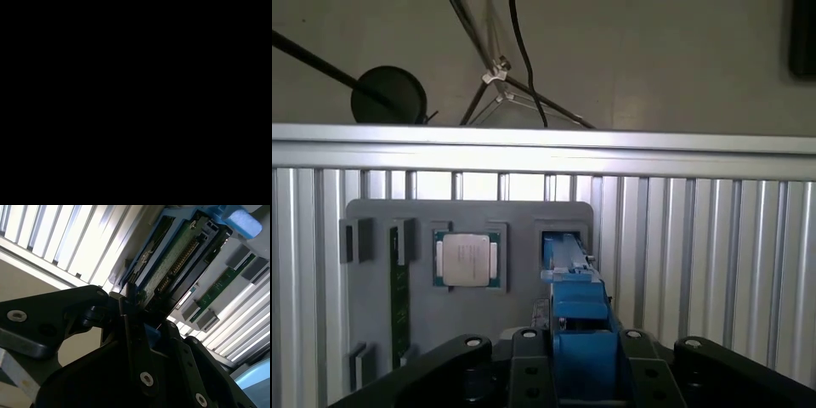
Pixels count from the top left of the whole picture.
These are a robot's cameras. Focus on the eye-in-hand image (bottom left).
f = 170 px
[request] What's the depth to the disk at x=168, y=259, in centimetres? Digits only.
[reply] 12.2
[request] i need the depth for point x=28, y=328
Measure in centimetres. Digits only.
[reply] 6.2
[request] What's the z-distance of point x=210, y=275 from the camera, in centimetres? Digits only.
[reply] 27.1
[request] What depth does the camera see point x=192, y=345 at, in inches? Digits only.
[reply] 4.2
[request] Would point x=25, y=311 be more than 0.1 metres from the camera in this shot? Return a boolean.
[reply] False
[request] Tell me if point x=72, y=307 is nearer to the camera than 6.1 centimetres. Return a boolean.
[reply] False
